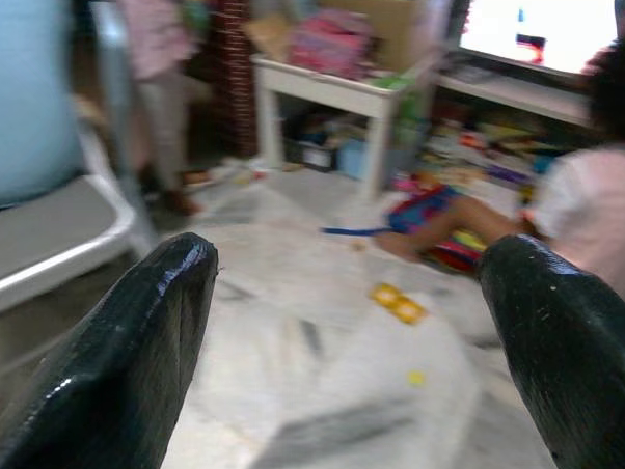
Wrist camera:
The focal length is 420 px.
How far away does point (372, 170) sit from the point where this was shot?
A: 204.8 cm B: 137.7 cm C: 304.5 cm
B
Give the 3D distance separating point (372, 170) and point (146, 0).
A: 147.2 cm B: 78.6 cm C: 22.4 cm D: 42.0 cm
B
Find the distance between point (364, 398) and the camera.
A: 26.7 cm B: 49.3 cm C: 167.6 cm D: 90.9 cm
D
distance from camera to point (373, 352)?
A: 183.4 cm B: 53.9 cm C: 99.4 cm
C
